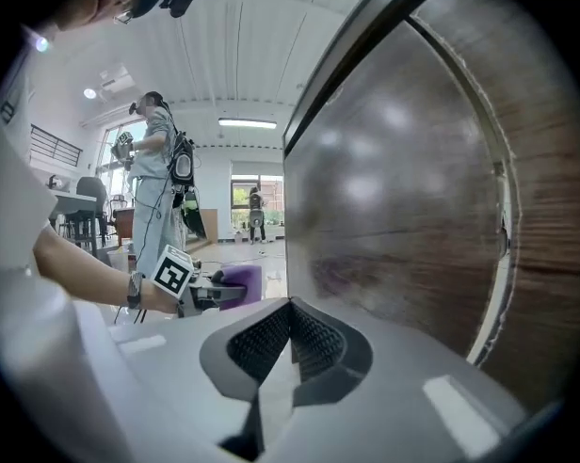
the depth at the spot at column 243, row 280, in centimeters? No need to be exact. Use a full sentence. Looking through the camera, the spot at column 243, row 280 is about 31 cm away.
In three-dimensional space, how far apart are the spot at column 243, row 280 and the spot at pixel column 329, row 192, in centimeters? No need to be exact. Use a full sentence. Going straight from the spot at column 243, row 280 to the spot at pixel column 329, row 192 covers 26 cm.
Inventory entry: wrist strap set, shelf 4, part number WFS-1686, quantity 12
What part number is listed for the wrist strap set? The part number listed is WFS-1686.
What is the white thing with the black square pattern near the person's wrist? It is a white block with a printed black-and-white marker, like those used for tracking.
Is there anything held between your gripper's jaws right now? The jaws look closed at their tips, and I can't see any object held between them.
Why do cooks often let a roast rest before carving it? Resting lets the juices settle back into the meat, so less runs out when it is cut.
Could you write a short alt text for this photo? Fisheye view past dark gripper jaws beside a dark panel, with people standing in a bright white room.
